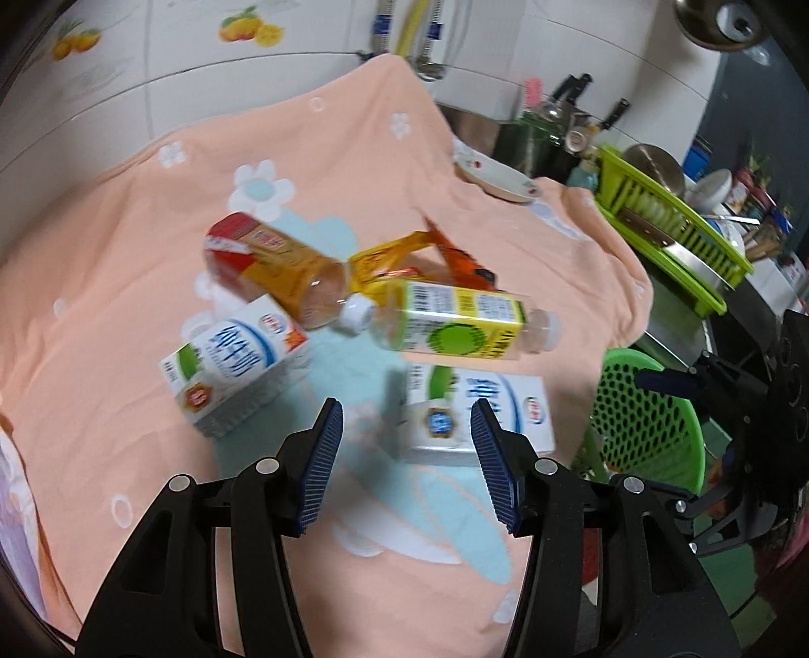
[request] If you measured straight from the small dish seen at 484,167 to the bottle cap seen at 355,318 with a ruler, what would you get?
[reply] Approximately 53.9 cm.
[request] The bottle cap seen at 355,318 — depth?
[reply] The depth is 24.1 cm.
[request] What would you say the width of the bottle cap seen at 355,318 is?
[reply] It's about 2.6 cm across.
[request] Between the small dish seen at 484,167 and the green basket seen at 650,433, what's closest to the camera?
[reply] The green basket, it seems.
